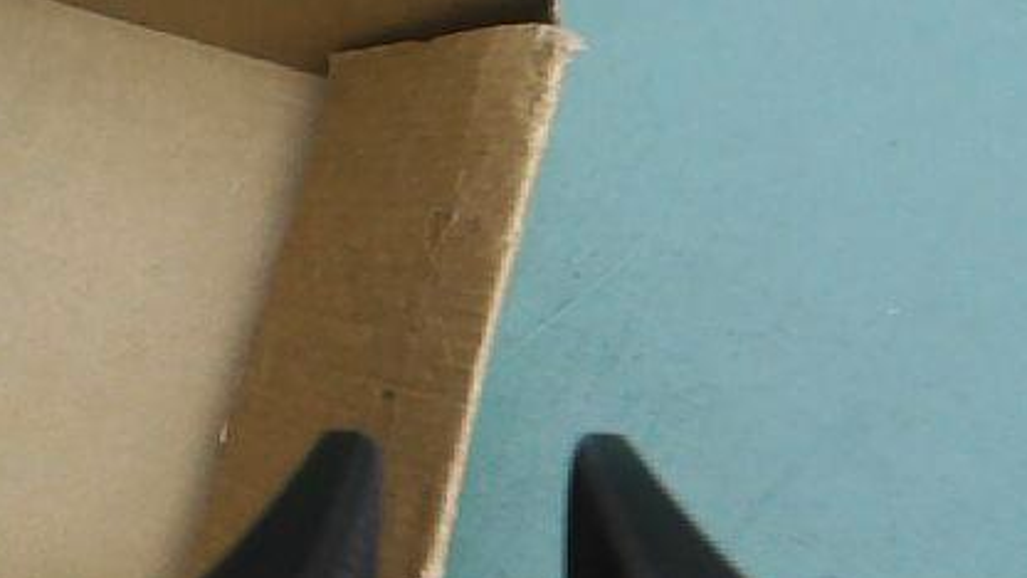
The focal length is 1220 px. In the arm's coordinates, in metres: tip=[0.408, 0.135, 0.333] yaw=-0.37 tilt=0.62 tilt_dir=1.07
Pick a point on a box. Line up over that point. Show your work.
Box: pixel (102, 176)
Going straight down, the gripper lands at: (378, 511)
Gap right in the image ≈ -0.086 m
Gap up in the image ≈ 0.093 m
Image right, in the arm's axes = (cos(yaw), sin(yaw)) = (cos(-0.37), sin(-0.37)) = (0.932, -0.362)
Image up, in the arm's axes = (-sin(yaw), cos(yaw)) = (0.362, 0.932)
Move = gap right × image right + gap up × image up = -0.086 × (0.932, -0.362) + 0.093 × (0.362, 0.932) = (-0.046, 0.118) m
New position = tip + move = (0.408, 0.135) + (-0.046, 0.118) = (0.362, 0.253) m
Distance to move = √((-0.046)² + 0.118²) = 0.127 m
Lined up to begin with (within 0.02 m)? 0.127 ≥ 0.02, so no
